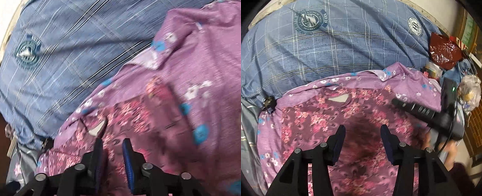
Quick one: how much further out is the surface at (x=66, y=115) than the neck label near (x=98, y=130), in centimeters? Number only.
14.2
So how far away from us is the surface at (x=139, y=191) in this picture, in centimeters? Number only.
6.1
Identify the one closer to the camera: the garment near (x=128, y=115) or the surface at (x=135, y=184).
surface at (x=135, y=184)
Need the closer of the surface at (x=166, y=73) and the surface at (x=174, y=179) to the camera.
surface at (x=174, y=179)
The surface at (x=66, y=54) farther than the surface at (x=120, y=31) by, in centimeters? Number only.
5.5
